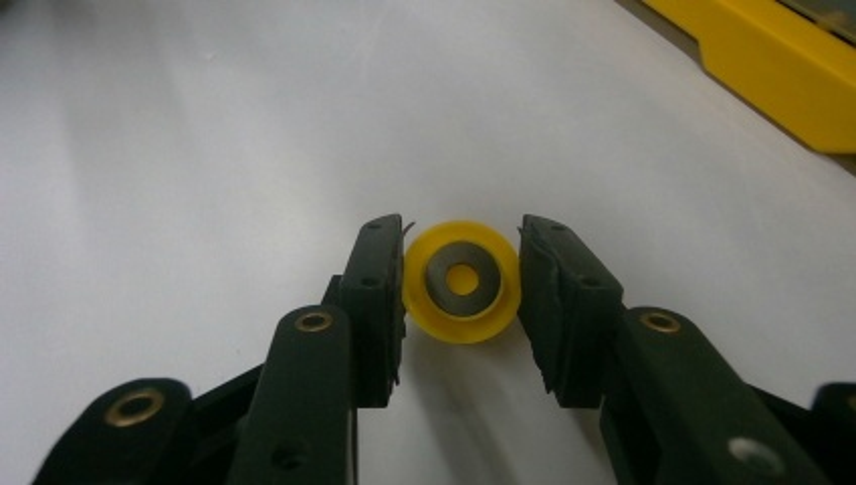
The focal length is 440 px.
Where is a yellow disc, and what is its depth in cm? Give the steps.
Position in the image: (453, 328)
Edges: (461, 221), (461, 342)
Size in pixels = 342 - 221 = 121 px
Physical size ~ 2.5 cm
Depth = focal length * physical size / size in pixels = 440 * 2.5 / 121 = 9.1 cm
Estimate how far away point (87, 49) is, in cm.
17.4
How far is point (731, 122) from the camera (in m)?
0.156
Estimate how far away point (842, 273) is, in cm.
12.8
